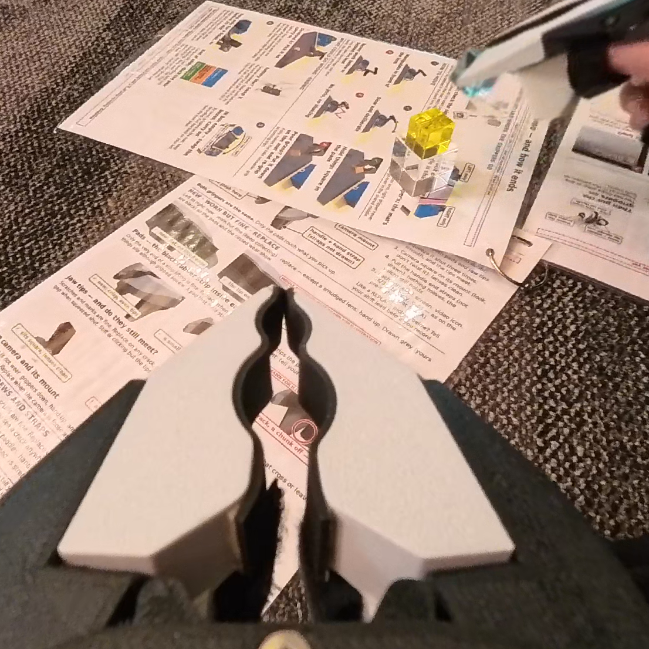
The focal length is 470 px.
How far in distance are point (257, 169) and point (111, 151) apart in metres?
0.143

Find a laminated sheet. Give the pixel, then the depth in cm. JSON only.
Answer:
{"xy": [276, 94], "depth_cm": 49.8}

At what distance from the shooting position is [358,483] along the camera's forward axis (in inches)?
2.93

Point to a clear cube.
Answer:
[425,176]

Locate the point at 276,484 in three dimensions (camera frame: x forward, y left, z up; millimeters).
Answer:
(280, 30, -98)

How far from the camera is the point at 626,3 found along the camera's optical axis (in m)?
0.282

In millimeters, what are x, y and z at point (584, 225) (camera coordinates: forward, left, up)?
(409, -211, 80)

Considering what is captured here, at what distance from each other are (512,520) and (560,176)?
0.440m

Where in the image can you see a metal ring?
(508,264)

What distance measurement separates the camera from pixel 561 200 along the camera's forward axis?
423 millimetres

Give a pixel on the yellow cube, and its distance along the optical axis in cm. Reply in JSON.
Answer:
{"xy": [432, 132], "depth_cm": 36.1}

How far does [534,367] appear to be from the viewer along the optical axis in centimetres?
33.6

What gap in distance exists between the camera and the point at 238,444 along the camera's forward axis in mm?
80

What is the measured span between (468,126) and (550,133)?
0.076m

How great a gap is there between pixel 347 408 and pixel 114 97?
51.8 centimetres

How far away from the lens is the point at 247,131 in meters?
0.463

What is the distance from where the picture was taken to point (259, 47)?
545mm

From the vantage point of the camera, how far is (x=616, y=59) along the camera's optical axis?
30.6 centimetres
